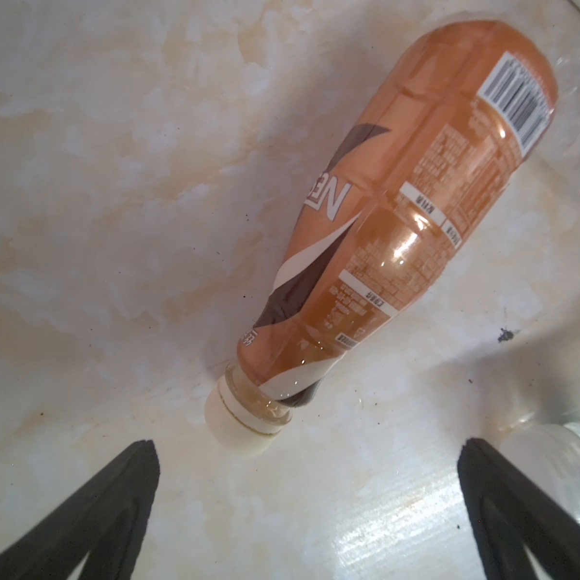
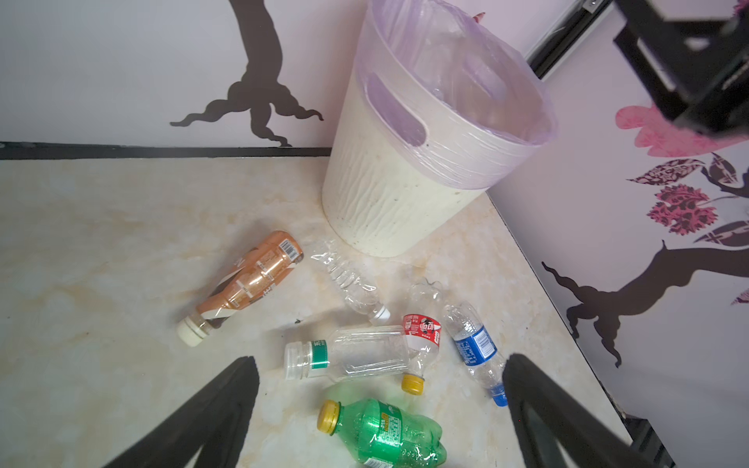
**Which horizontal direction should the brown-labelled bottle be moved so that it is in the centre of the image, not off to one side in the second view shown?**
right

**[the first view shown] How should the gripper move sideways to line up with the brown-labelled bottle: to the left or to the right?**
right

